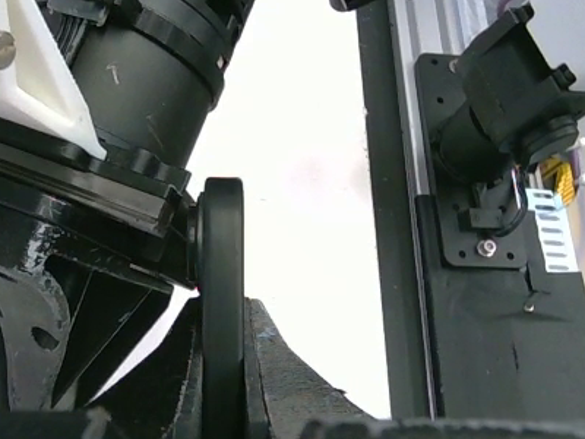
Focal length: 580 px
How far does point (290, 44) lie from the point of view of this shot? 516 mm
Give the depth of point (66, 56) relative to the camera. 136 mm
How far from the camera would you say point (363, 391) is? 413 mm
